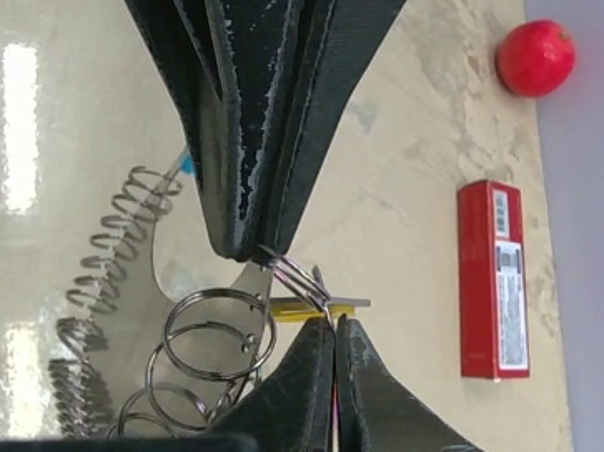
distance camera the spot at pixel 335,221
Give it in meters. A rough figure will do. 0.56 m.
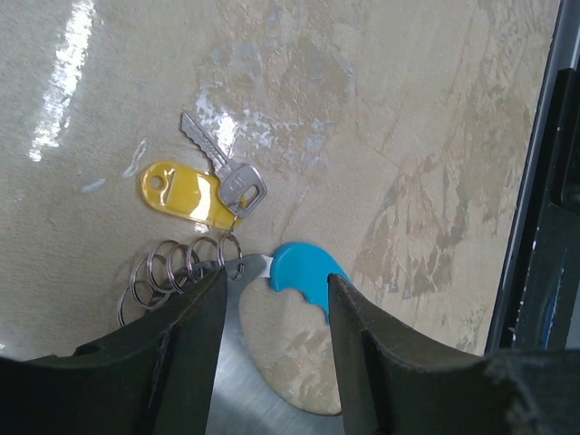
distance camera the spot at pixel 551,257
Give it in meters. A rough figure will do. 0.35 m.
